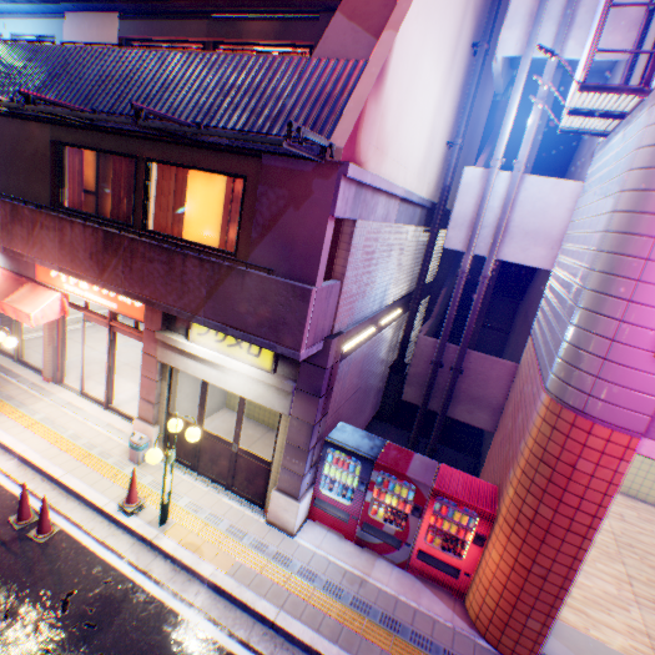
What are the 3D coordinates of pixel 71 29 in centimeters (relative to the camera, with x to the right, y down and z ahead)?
(-728, -849, 1090)

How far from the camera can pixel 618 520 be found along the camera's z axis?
11.3 m

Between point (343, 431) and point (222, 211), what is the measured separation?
5.41 m

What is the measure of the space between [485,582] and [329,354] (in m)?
4.82

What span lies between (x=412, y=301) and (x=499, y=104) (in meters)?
11.7

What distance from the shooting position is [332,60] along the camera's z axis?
249 inches

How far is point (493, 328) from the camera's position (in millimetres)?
17275

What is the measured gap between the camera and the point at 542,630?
6645 mm

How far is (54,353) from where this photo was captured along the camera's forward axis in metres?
11.6

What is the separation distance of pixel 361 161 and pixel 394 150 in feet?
5.69

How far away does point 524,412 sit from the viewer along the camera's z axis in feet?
24.8

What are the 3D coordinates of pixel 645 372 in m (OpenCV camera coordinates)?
(4.14, 0.57, 5.37)

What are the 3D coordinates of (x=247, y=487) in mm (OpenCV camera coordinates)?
(-1800, 3549, 8950)

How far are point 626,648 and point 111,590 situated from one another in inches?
367

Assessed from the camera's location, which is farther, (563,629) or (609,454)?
(563,629)

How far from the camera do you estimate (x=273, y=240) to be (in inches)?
249

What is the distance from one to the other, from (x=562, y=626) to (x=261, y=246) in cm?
894

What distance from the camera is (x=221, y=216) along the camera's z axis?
846cm

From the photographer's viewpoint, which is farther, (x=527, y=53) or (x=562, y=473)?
(x=527, y=53)

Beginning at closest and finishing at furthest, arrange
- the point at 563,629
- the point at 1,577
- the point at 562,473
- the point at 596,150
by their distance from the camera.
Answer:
the point at 562,473, the point at 1,577, the point at 563,629, the point at 596,150

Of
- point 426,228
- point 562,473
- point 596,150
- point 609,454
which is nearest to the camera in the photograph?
point 609,454

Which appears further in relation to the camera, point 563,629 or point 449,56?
point 449,56

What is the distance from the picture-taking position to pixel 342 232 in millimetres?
6942
